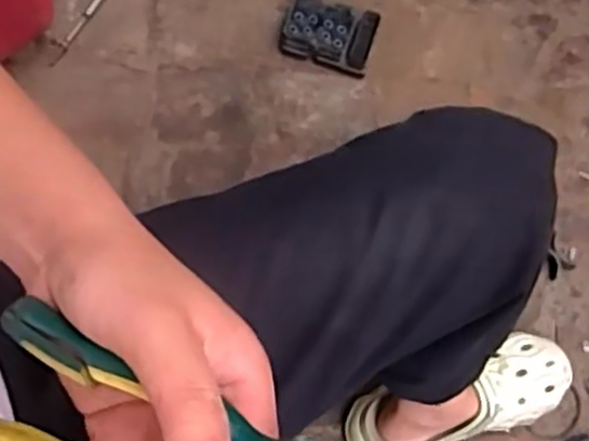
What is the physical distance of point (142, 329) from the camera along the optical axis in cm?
24.6

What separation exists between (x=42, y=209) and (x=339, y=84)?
78.8 cm

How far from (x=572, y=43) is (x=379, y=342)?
770 mm

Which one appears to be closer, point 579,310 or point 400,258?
point 400,258

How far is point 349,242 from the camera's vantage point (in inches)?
18.05

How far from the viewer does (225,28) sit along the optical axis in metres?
1.076

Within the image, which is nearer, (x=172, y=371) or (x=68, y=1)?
(x=172, y=371)

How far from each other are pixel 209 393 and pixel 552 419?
757 mm

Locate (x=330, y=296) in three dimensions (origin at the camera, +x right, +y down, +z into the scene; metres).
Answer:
(0.021, 0.046, 0.458)

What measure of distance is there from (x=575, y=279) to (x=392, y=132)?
0.560 metres

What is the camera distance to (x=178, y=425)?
0.234m

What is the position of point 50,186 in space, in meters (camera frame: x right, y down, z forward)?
(-0.091, -0.012, 0.292)

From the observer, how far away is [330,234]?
46.2 centimetres

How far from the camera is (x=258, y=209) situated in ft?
1.608

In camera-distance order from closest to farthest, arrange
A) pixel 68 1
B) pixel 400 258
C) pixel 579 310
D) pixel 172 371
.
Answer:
pixel 172 371
pixel 400 258
pixel 579 310
pixel 68 1

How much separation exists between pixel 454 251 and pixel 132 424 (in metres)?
0.237

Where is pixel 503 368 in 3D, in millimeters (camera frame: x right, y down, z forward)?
(234, 166, 857)

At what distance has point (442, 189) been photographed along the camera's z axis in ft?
1.484

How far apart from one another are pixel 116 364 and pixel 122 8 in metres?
0.905

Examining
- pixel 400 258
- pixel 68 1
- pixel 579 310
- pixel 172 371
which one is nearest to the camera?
pixel 172 371

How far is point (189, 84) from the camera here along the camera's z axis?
1.049 metres

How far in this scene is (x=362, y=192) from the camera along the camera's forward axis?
1.531 ft
